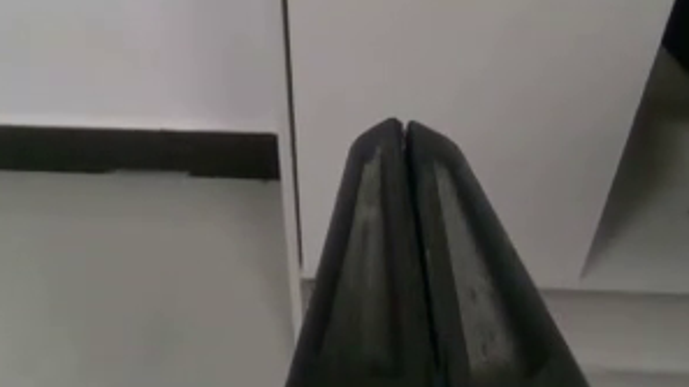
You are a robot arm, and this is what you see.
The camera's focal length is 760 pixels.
(1) Can you tell me which is farther away, point (x=678, y=237) or point (x=91, y=184)?
Solution: point (x=91, y=184)
(2) I'd like to know which is nearer the camera: point (x=539, y=165) or point (x=643, y=19).
Solution: point (x=643, y=19)
(3) Tell me if point (x=138, y=184) is nearer to the camera than 40 centimetres.
Solution: no
(4) Which is nearer in depth, point (x=66, y=161) or point (x=518, y=56)?
Solution: point (x=518, y=56)
